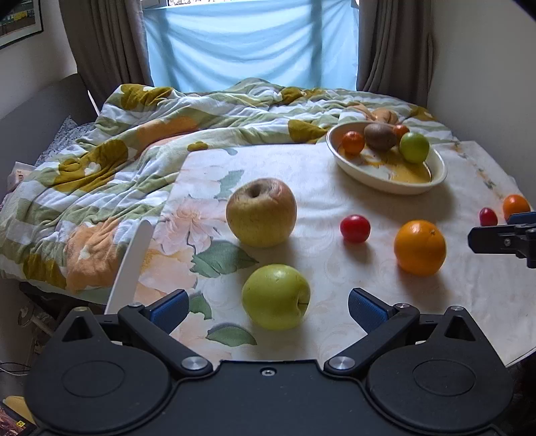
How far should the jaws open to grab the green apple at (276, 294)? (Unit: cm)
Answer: 5.1 cm wide.
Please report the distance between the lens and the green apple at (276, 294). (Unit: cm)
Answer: Approximately 17.7 cm.
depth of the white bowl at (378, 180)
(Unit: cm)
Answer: Approximately 28.0 cm.
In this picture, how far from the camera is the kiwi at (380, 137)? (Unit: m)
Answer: Close to 0.351 m.
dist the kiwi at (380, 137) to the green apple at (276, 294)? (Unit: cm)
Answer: Roughly 31.6 cm.
